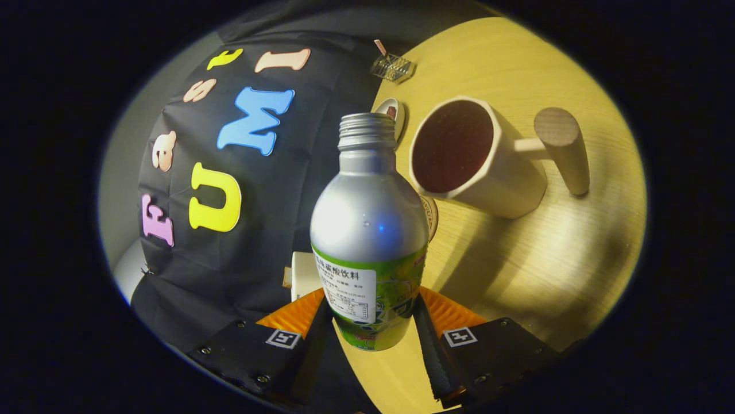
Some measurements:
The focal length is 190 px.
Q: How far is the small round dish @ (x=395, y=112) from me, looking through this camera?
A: 391 millimetres.
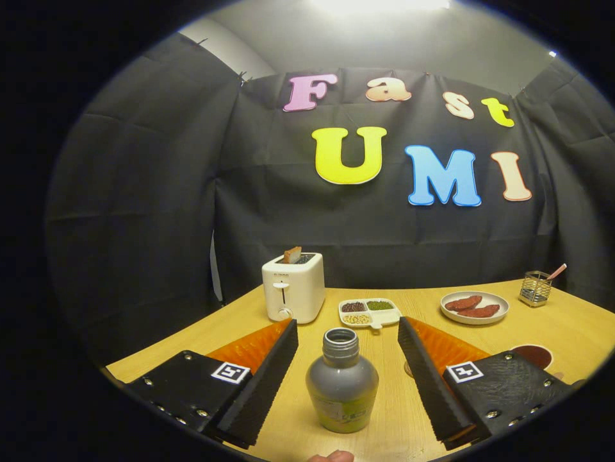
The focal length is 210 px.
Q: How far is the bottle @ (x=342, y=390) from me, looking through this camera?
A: 112 millimetres.
